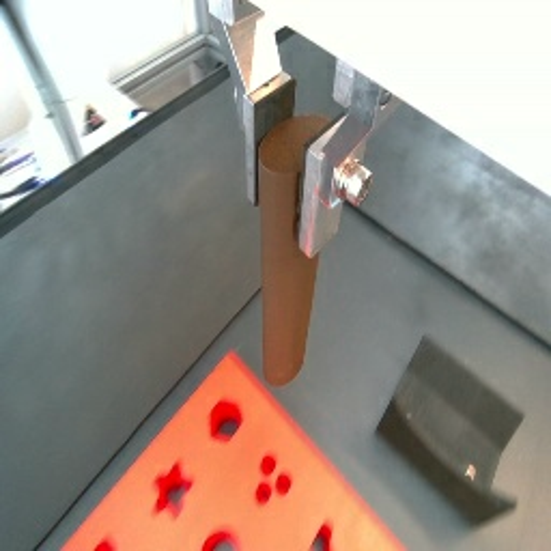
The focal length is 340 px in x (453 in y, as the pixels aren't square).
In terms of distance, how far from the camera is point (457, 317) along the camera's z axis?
1.539 ft

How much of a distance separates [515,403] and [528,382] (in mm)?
33

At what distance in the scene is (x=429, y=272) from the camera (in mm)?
508

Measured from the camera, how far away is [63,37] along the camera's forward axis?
41.7 centimetres

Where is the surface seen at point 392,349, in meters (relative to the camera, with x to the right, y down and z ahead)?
(0.164, 0.072, 0.446)

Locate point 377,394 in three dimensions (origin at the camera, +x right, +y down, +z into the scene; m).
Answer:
(0.135, 0.109, 0.417)

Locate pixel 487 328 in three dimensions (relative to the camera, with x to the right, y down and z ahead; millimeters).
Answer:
(301, 52, 460)

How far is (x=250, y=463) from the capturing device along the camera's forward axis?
0.331m

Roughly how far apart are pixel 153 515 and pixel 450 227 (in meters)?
0.474

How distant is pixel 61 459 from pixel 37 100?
356 millimetres

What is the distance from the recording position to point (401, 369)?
434 millimetres

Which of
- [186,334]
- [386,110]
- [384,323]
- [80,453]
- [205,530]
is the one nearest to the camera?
[386,110]

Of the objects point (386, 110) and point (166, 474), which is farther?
point (166, 474)

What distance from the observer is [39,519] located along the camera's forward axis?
1.112ft

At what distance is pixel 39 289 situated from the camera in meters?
0.339

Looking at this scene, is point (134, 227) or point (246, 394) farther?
point (134, 227)

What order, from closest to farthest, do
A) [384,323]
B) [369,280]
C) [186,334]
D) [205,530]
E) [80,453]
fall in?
1. [205,530]
2. [80,453]
3. [186,334]
4. [384,323]
5. [369,280]

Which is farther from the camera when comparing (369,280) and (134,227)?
(369,280)

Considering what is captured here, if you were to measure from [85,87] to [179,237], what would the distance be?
9.13 inches

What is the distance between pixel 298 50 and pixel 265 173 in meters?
0.461

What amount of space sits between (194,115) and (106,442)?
1.026 ft

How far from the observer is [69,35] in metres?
0.425

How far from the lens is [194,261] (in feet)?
1.411
